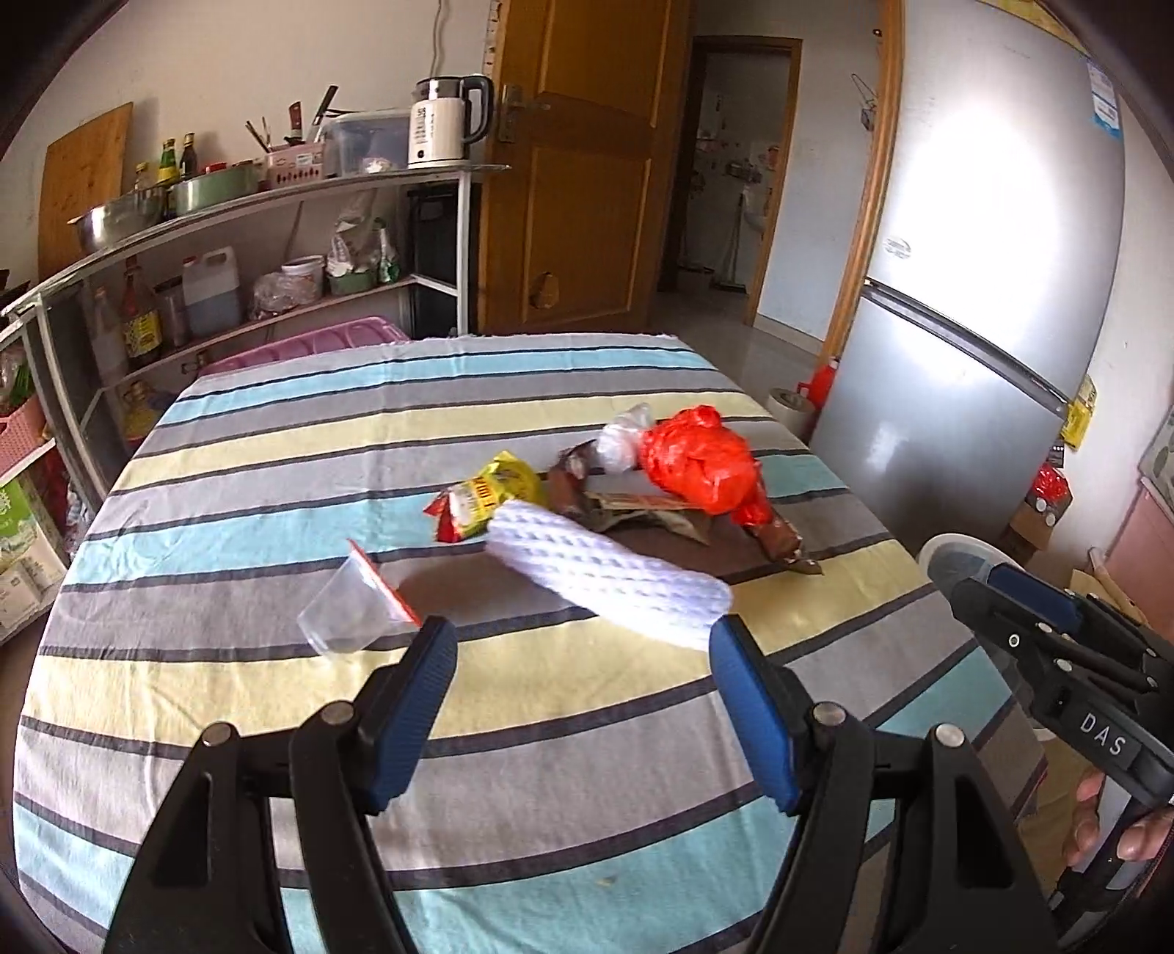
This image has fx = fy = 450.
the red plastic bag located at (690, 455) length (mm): 79
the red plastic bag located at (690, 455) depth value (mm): 220
